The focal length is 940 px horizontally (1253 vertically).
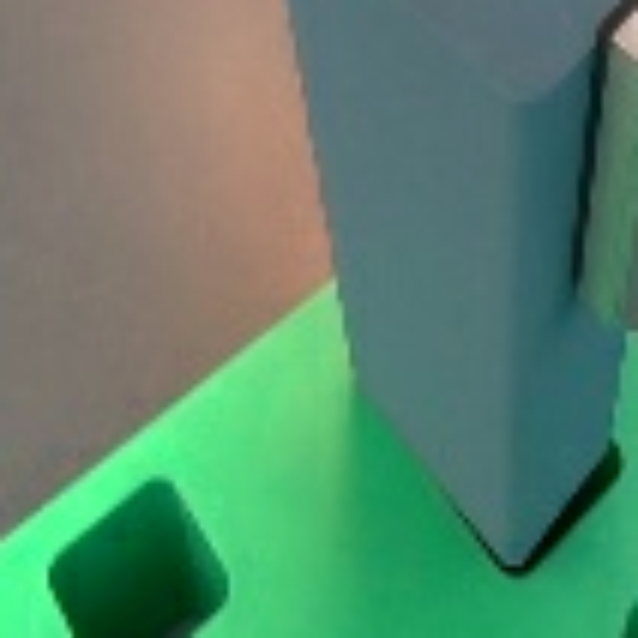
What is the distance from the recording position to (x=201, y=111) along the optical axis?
12.58 inches

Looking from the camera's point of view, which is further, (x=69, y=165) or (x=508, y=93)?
(x=69, y=165)

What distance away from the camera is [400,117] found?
0.414ft

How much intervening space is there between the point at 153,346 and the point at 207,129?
2.63 inches

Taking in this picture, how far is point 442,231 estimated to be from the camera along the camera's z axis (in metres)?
0.133

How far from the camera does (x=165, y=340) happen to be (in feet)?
0.906

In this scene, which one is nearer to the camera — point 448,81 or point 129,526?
point 448,81

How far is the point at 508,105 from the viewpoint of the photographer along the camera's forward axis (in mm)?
104

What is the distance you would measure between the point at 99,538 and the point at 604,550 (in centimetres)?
10.2

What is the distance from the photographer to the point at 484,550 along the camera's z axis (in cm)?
18.6

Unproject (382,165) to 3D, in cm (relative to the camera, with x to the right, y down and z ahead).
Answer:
(0.9, -1.7, 13.8)

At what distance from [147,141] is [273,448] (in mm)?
138

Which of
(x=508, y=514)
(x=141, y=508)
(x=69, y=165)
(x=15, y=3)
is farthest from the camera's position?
(x=15, y=3)

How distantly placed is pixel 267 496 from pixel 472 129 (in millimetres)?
98

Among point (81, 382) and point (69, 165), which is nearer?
point (81, 382)

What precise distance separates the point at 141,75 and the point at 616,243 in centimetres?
23.6

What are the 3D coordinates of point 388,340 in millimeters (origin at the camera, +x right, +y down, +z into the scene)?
(13, 3, 171)

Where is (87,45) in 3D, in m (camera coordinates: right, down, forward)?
(-0.079, -0.071, 0.337)

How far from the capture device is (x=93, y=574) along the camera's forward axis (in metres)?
0.201

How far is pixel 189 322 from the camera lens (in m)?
0.279

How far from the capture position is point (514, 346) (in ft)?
0.442

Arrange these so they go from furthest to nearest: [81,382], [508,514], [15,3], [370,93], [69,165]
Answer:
[15,3] → [69,165] → [81,382] → [508,514] → [370,93]
